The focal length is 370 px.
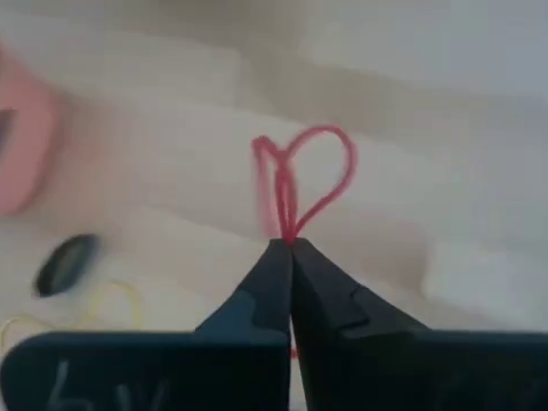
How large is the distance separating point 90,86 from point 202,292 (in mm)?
207

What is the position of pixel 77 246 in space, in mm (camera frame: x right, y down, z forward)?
(-155, 32, 281)

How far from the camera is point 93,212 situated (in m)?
0.298

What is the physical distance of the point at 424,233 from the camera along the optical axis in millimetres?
253

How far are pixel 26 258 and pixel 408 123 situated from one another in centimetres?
32.4

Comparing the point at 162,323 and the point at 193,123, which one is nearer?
the point at 162,323

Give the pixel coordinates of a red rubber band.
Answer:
(301, 177)

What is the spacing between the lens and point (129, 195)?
0.294 metres

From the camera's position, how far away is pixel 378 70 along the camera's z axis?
0.902ft

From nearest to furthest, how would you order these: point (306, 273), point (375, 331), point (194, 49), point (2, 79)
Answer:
point (375, 331) < point (306, 273) < point (2, 79) < point (194, 49)

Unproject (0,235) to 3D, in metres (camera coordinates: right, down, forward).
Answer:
(-0.242, 0.027, 0.309)

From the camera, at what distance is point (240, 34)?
0.980 ft

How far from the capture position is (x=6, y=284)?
30.1 cm

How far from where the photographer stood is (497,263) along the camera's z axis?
243 millimetres

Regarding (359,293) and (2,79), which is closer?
(359,293)

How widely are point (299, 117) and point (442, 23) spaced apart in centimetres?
12.0

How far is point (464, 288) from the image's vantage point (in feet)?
0.799
